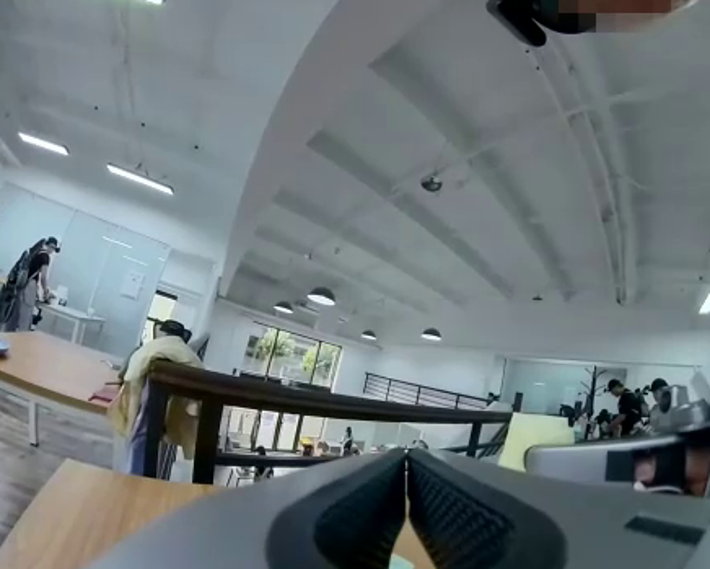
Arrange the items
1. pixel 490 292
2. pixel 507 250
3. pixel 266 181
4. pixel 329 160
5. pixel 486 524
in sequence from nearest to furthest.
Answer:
pixel 486 524 → pixel 266 181 → pixel 329 160 → pixel 507 250 → pixel 490 292

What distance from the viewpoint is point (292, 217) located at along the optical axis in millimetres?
4478

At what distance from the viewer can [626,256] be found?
85.84 inches

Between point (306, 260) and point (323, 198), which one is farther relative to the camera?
point (306, 260)

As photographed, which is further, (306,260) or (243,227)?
(306,260)

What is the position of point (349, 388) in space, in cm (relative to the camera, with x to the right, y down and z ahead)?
(-18.9, 246.3, 552.1)

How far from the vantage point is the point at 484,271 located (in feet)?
14.626

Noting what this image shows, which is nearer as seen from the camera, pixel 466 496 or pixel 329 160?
pixel 466 496

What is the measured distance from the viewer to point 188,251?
13.792 ft

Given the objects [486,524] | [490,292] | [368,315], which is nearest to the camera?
[486,524]

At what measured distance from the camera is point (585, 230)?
2494 mm

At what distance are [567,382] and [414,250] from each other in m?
4.172

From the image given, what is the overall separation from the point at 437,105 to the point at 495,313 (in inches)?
177.97

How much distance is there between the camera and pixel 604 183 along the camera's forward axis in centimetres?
165.3

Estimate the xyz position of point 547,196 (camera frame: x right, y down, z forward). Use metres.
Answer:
(2.275, -1.181, 2.415)

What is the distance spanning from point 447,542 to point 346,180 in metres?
3.807

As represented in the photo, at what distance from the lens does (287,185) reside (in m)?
3.940

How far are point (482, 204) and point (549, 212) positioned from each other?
914 millimetres

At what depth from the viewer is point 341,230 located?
4524 mm

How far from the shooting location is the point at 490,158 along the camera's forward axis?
2378 mm

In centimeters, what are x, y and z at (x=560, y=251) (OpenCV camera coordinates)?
(323.9, -65.6, 313.3)

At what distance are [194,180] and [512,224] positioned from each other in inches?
203.02

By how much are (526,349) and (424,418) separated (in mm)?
4655
